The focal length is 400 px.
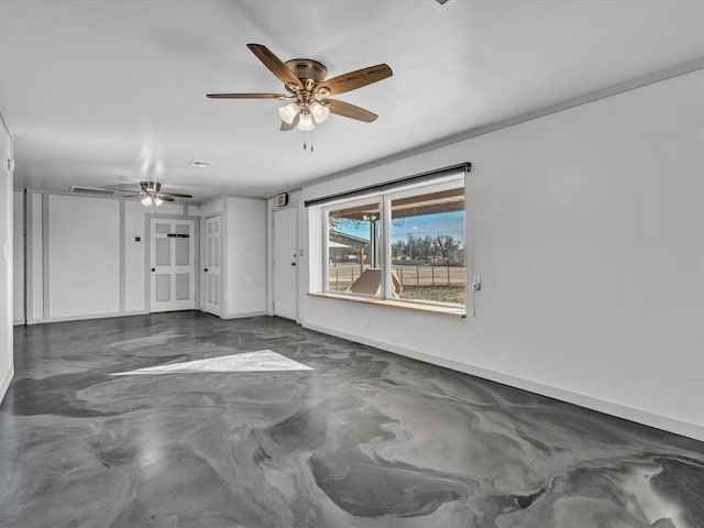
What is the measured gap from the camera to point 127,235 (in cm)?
796

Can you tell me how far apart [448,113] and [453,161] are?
2.55 ft

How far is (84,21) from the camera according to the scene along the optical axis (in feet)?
6.73

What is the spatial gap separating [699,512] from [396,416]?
1693 mm

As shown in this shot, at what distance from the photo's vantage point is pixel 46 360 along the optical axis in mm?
4590

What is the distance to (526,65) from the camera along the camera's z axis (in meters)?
2.58

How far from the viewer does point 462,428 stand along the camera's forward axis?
2.77m

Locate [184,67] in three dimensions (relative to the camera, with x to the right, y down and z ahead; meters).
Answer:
(-1.07, -1.25, 2.57)

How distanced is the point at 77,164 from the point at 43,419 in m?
3.57

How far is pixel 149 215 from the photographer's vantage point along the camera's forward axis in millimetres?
8227

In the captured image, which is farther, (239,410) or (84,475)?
(239,410)

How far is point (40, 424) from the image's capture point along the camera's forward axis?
2.83m

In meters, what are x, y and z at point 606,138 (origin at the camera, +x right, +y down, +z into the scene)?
(1.89, -0.93, 2.99)

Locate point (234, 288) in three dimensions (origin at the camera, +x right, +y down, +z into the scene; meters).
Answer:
(-2.24, 0.47, 7.72)

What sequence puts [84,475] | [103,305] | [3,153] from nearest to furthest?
[84,475] < [3,153] < [103,305]

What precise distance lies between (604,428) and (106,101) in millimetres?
4330

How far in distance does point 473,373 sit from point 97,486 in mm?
3141

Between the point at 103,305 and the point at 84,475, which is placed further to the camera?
the point at 103,305

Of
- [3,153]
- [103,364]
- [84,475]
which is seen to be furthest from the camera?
[103,364]

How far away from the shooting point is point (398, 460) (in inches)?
92.4

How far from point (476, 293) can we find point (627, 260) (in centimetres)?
133

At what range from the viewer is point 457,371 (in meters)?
4.12

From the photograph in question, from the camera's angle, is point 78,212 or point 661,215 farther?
point 78,212
